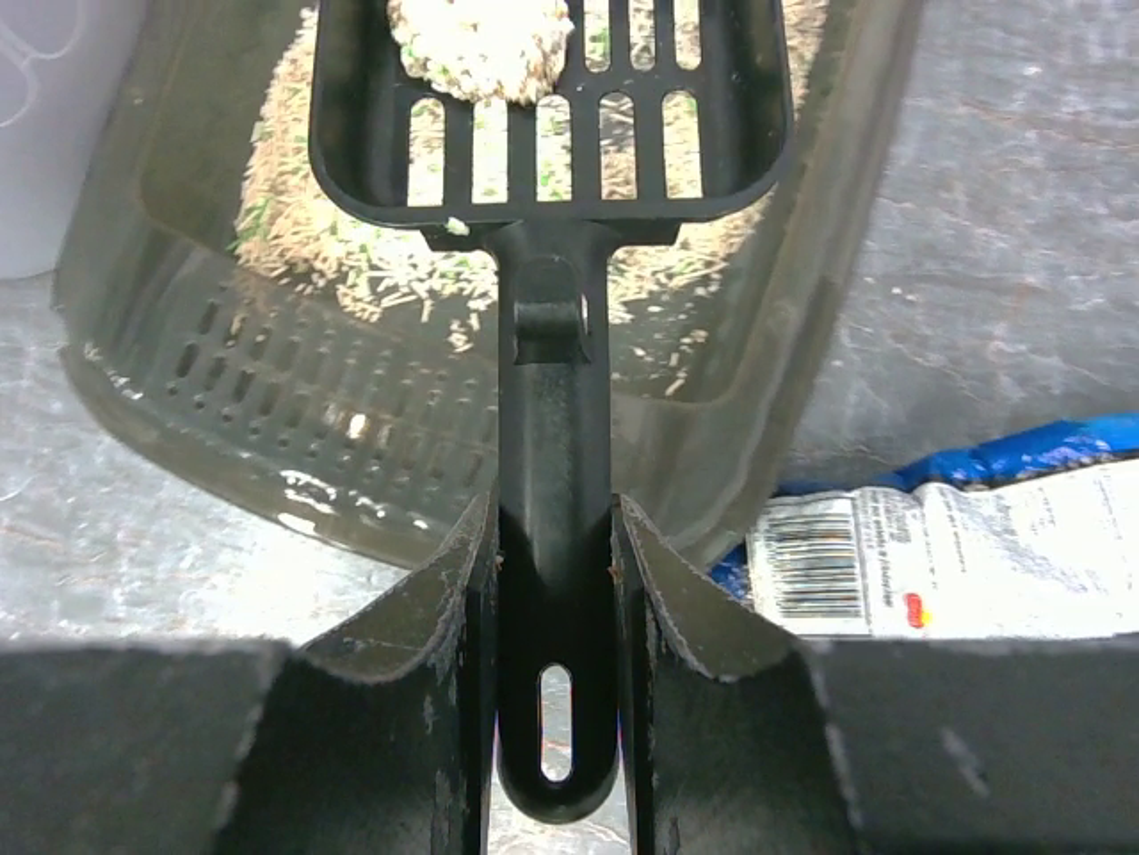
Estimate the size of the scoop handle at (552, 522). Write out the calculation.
Actual span ≈ 11.1 cm
Endpoints: (552, 223), (552, 822)
Apparent span = 822 - 223 = 599 px
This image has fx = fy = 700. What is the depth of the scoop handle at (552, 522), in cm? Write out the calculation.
Depth = focal length · actual span / apparent span = 700 · 11.1 / 599 = 13.0 cm
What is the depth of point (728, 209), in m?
0.140
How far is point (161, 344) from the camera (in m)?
0.224
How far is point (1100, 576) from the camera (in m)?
0.233
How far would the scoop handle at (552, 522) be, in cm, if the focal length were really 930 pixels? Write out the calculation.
Depth = focal length · actual span / apparent span = 930 · 11.1 / 599 = 17.2 cm
